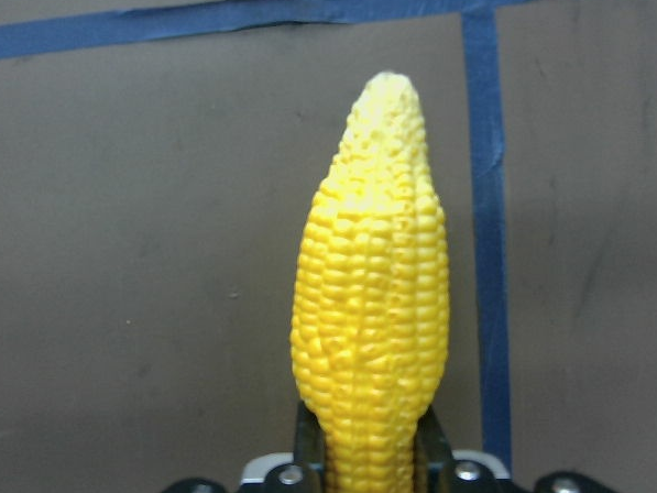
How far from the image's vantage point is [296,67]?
6.32 inches

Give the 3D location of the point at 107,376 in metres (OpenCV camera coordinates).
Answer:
(-0.079, 0.047, 0.181)

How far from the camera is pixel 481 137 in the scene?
0.530ft

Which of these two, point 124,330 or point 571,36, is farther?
point 124,330

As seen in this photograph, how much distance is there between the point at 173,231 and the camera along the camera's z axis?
17.1 cm

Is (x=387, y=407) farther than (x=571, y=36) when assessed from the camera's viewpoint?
No

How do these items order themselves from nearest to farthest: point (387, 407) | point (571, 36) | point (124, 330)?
point (387, 407) → point (571, 36) → point (124, 330)

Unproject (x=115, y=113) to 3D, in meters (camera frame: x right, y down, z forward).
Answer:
(-0.070, -0.043, 0.166)

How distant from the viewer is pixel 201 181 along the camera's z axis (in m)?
0.17

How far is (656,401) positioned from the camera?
0.568ft

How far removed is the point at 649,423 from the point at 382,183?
0.430 feet

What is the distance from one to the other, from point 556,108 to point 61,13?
0.16 meters

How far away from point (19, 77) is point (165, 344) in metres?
0.10

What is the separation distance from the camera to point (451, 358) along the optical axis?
17.4 cm

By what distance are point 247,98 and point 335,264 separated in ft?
0.22

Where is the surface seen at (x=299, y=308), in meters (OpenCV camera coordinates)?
(-0.008, 0.017, 0.138)

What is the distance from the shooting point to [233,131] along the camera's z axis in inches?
6.49

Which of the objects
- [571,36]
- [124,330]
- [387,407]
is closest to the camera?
[387,407]

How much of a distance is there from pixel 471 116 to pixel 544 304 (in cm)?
6.6

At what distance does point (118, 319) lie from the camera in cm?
17.7

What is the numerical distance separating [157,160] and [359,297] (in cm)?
8.6

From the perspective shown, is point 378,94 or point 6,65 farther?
point 6,65

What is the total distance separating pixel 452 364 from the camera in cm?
17.4
